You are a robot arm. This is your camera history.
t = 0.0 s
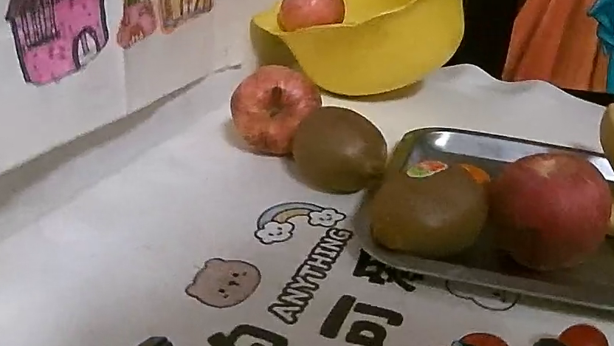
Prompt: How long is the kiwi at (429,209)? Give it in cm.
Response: 6.4 cm.

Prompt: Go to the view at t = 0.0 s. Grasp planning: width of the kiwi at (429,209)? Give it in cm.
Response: 4.2 cm.

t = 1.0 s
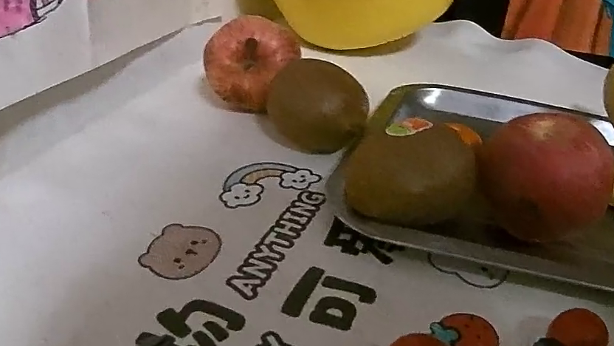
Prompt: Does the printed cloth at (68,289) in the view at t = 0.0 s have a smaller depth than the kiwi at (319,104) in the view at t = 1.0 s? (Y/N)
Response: Y.

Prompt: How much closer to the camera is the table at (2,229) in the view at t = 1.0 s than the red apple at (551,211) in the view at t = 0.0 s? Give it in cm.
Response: 3.8 cm.

